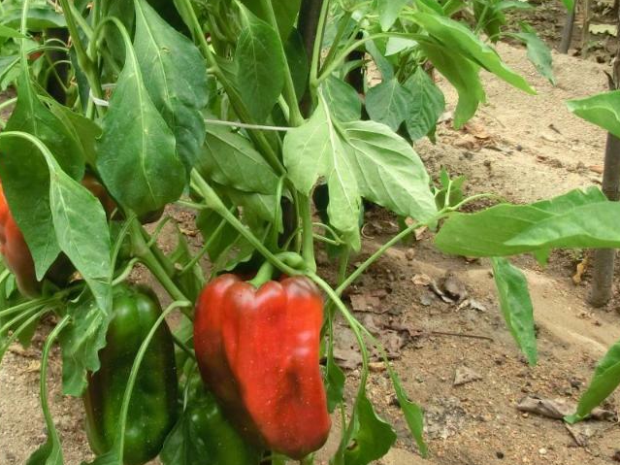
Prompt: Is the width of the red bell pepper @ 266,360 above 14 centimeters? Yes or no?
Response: no

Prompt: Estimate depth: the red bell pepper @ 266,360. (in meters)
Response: about 0.678 meters

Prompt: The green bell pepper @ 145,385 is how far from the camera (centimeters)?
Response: about 74.1 centimeters

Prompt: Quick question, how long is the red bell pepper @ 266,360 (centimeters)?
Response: about 10.9 centimeters

